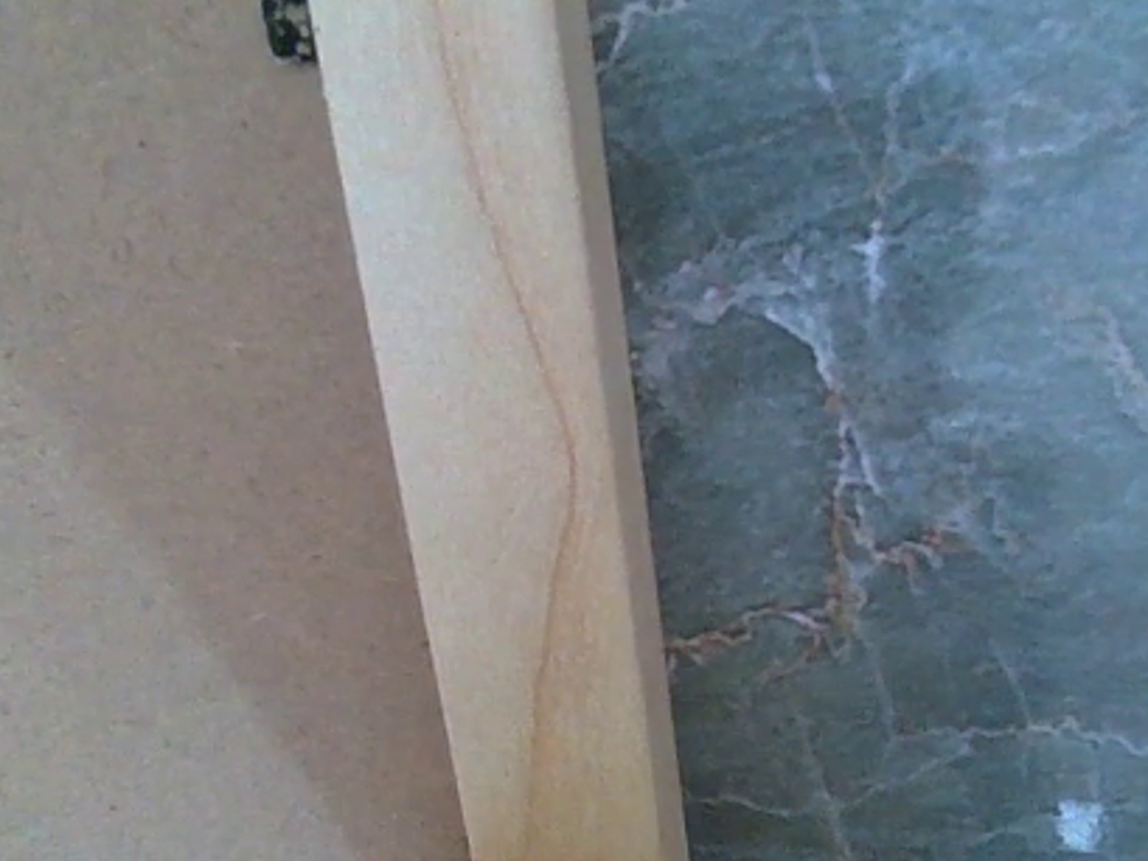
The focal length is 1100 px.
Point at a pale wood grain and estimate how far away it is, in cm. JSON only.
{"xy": [450, 1], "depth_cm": 6.9}
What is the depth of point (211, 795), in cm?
10.3
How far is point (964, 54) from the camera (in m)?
0.075
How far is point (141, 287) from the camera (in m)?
0.087
